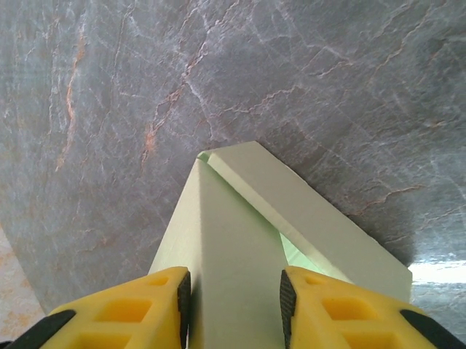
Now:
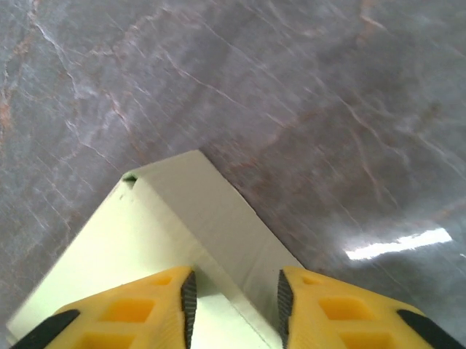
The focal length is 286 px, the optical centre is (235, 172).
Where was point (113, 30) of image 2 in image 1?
[252, 95]
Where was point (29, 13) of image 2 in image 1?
[183, 73]
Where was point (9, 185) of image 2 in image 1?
[145, 192]
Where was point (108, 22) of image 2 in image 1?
[247, 89]
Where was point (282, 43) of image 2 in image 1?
[402, 128]
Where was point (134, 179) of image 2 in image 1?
moved
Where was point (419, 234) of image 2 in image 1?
out of view
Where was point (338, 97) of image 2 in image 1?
[449, 178]
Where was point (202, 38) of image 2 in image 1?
[329, 113]
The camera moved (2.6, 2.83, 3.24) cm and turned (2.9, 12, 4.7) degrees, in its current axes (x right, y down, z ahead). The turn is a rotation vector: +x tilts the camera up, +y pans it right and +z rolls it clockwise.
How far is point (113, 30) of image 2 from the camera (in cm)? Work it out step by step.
In image 1: (252, 95)
Lens distortion: small
Without the rotation = (252, 95) rotated by (-2.9, -12, -4.7) degrees = (186, 111)
Disparity in y = 111 − 30 = 81 px
Pixels from centre = 111 − 172 = -61 px
Depth = (focal length × move down − pixels from centre × move ahead) / disparity = (286 × 2.83 − (-61) × 3.24) / 81 = (809.38 − (-197.64)) / 81 = 1007.02 / 81 = 12.4 cm
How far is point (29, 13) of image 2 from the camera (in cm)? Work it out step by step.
In image 1: (183, 73)
Lens distortion: small
Without the rotation = (183, 73) rotated by (-2.9, -12, -4.7) degrees = (111, 90)
Disparity in x = 111 − 29 = 82 px
Pixels from centre = 111 − 235 = -124 px
Depth = (focal length × move right − pixels from centre × move ahead) / disparity = (286 × 2.6 − (-124) × 3.24) / 82 = (743.6 − (-401.76)) / 82 = 1145.36 / 82 = 14.0 cm
